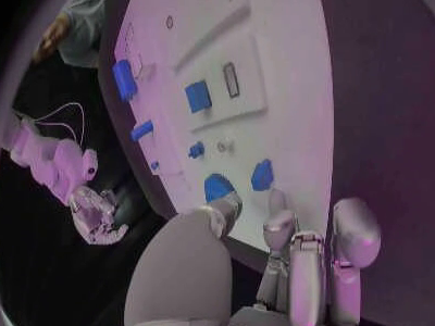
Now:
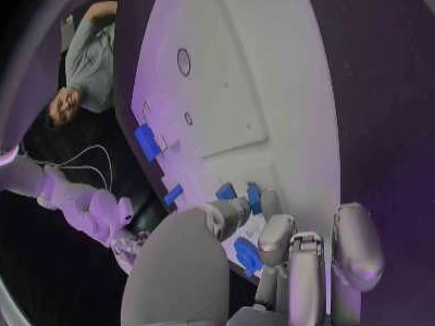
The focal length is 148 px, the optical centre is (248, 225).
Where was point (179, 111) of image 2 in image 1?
[162, 20]
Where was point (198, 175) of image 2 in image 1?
[170, 95]
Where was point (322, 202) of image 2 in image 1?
[310, 69]
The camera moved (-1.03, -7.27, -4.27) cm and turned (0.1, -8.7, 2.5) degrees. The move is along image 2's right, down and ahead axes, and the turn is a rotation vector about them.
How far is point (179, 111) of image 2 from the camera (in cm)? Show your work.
Match in image 1: (162, 20)
Lens distortion: too large to triangulate
Estimated depth ≈ 14.1 cm
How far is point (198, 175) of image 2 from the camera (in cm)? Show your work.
Match in image 1: (170, 95)
Lens distortion: too large to triangulate
Estimated depth ≈ 20.7 cm
